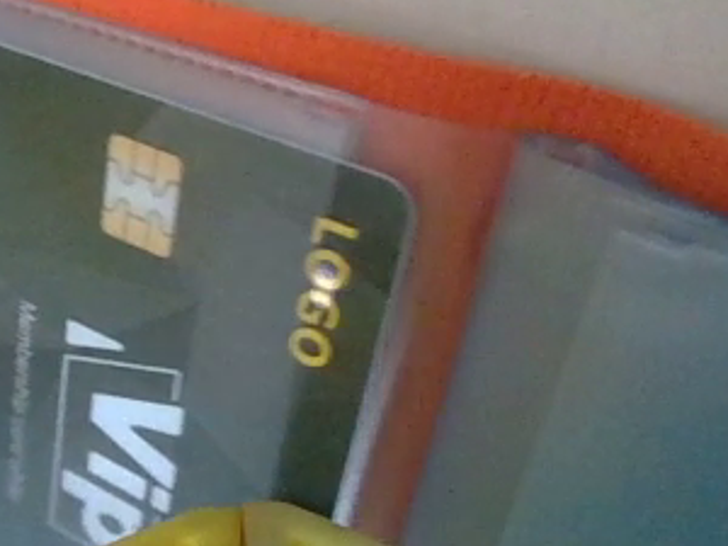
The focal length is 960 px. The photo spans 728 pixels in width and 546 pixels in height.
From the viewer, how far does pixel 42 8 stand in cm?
9.1

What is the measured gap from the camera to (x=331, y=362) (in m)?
0.090

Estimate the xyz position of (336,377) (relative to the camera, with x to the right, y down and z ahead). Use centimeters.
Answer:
(-0.3, 1.0, 9.0)

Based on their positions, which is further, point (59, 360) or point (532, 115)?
point (59, 360)

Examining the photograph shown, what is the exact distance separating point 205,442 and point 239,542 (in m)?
0.018

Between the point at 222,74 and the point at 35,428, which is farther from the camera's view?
the point at 35,428

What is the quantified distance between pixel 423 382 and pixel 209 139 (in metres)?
0.030

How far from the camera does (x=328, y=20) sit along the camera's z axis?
0.089 metres

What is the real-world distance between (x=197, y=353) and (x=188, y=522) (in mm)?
17

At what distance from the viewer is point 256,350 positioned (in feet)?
0.304

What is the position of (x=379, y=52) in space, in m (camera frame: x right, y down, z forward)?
(0.001, -0.019, 0.083)

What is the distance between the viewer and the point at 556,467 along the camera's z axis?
0.298ft

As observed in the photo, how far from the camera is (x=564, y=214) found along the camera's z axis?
0.084m

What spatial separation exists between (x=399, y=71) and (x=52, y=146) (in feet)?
0.122

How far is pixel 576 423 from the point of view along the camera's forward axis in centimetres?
8.9

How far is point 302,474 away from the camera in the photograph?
0.096 meters

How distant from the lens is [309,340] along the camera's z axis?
0.295 feet

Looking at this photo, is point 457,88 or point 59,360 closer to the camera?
point 457,88

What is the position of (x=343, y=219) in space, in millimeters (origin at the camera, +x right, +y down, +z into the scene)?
(-2, -5, 84)

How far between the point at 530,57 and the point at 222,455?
0.050 meters

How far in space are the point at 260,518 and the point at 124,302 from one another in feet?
0.087
